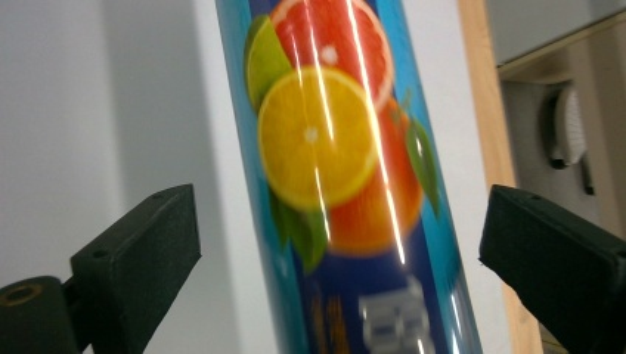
viewer distance to the plastic wrap roll near column 340, row 161: 3.6 in
the surface at column 549, row 165 range from camera: 58.8 in
distance from camera to the surface at column 232, row 176: 9.9 in
depth at the surface at column 46, row 247: 7.6 in
the surface at column 307, row 204 z-depth: 3.7 in
the surface at column 422, row 40 depth from viewpoint: 14.7 in
